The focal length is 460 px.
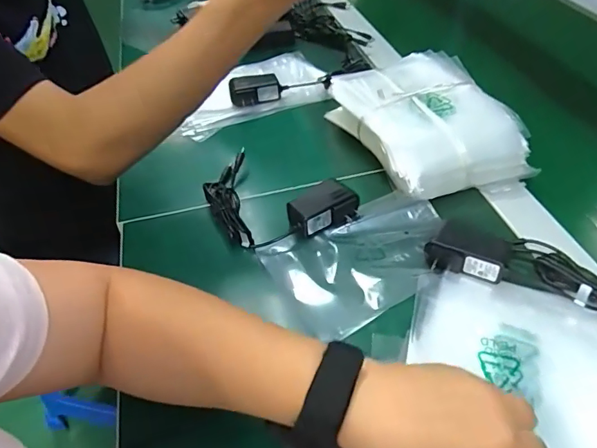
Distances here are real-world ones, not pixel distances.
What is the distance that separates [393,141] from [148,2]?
27.30 inches

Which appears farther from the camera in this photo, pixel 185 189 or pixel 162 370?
pixel 185 189

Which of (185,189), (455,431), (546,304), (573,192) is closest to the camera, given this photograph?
(455,431)

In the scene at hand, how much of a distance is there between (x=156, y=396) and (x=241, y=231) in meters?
0.198

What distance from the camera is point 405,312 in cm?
41.4

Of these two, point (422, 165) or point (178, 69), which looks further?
point (422, 165)

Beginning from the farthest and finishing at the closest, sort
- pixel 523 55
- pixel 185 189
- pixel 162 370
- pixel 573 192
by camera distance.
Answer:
pixel 573 192 > pixel 523 55 > pixel 185 189 > pixel 162 370

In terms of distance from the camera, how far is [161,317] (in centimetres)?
30.9

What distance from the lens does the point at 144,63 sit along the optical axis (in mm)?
417

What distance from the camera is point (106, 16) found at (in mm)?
969

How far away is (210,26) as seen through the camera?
40.7 cm

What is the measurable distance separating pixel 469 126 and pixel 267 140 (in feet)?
0.867

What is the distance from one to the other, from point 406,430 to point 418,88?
0.420 meters

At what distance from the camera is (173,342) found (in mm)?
310

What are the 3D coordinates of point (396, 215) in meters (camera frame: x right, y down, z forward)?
(0.105, -0.009, 0.495)

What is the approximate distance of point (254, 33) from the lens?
434 millimetres

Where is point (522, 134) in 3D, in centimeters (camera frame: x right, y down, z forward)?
(25.1, -10.0, 51.5)

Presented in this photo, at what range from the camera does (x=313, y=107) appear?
648 mm

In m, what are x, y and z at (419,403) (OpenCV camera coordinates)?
(0.066, 0.098, 0.252)

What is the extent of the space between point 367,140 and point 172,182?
25.6cm

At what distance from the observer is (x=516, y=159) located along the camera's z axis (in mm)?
520

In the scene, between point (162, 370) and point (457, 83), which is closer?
point (162, 370)

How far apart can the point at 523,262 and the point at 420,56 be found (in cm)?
32.3
